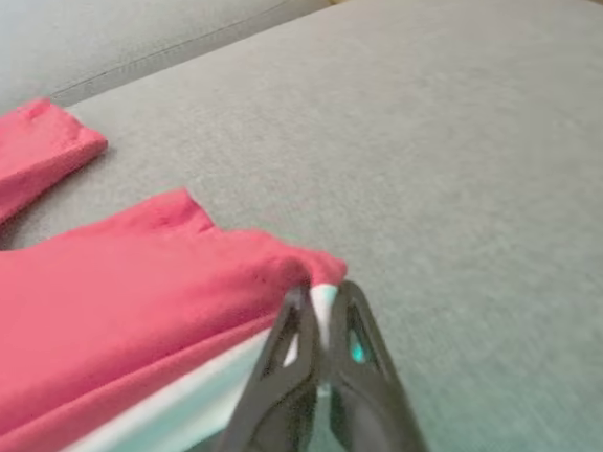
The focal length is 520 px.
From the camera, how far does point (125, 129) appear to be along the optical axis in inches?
12.33

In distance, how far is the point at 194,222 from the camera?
0.670 ft

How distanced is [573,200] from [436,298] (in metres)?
0.066

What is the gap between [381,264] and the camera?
185 millimetres

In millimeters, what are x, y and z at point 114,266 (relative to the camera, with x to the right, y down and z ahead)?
(-68, 15, 189)

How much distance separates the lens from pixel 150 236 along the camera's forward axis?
20.2 cm

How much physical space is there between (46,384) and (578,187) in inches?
7.59

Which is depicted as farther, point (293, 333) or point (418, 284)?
point (418, 284)

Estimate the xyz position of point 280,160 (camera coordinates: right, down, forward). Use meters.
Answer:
(-0.010, -0.031, 0.247)

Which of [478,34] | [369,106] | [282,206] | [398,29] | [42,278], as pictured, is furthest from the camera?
[398,29]

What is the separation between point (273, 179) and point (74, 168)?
11.8 cm

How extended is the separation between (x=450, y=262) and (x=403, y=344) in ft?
0.120

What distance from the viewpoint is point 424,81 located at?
27.1 centimetres

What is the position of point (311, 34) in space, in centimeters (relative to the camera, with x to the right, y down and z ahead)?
(0.7, -13.3, 36.5)

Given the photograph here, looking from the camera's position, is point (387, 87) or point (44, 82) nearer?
point (387, 87)

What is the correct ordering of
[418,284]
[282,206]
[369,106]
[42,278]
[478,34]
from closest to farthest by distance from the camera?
[418,284]
[42,278]
[282,206]
[369,106]
[478,34]

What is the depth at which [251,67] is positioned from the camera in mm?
341

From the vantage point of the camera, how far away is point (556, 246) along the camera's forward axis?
0.173 meters

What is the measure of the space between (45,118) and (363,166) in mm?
199

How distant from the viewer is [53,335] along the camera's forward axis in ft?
0.557

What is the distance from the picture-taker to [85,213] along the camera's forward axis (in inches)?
9.87

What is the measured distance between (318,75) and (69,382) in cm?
21.7
